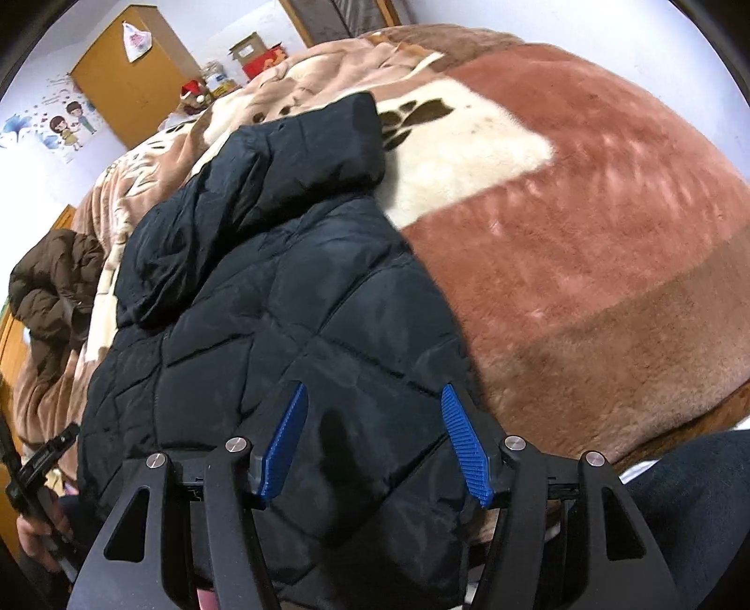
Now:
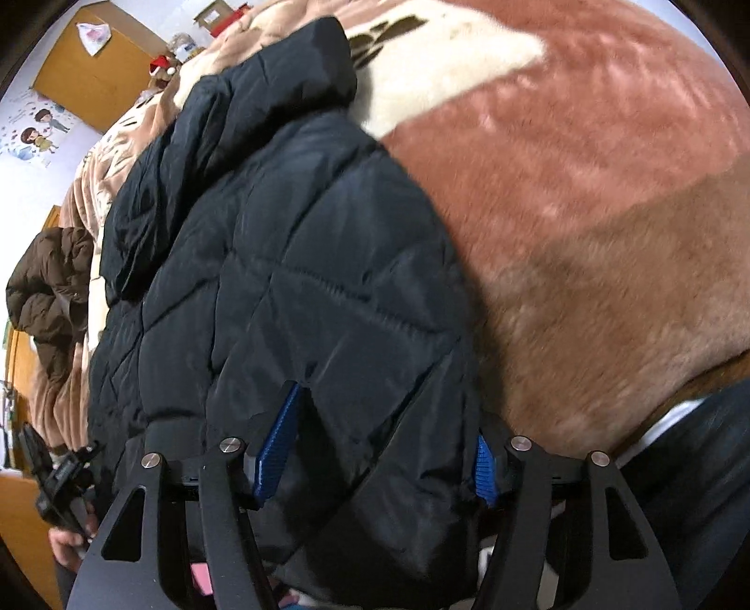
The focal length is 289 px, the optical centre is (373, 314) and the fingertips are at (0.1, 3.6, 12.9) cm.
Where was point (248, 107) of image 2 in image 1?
[287, 175]
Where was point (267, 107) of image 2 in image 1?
[307, 181]
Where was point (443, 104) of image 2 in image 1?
[459, 203]
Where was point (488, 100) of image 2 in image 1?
[498, 205]
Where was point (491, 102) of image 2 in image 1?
[501, 206]
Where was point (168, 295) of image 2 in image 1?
[198, 338]
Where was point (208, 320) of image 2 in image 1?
[240, 369]
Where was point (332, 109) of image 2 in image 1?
[364, 195]
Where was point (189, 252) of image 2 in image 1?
[223, 304]
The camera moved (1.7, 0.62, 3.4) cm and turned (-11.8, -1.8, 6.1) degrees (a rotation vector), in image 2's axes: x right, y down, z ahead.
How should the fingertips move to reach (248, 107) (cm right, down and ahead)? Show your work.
Match in image 1: (287, 175)
Lens distortion: too large to triangulate
Estimated depth ≈ 18.6 cm
Right of the camera ≈ -10.9 cm
Down from the camera ≈ -18.1 cm
From the fingertips = (right, down, depth) - fingertips = (-10.9, -18.1, 18.6) - (0.1, 3.6, 12.9) = (-11.0, -21.7, 5.7) cm
Would the fingertips close on that exact spot? no
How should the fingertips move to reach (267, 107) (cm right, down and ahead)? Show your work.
Match in image 1: (307, 181)
Lens distortion: too large to triangulate
Estimated depth ≈ 17.9 cm
Right of the camera ≈ -8.6 cm
Down from the camera ≈ -16.9 cm
From the fingertips = (right, down, depth) - fingertips = (-8.6, -16.9, 17.9) - (0.1, 3.6, 12.9) = (-8.7, -20.5, 5.0) cm
Would the fingertips close on that exact spot? no
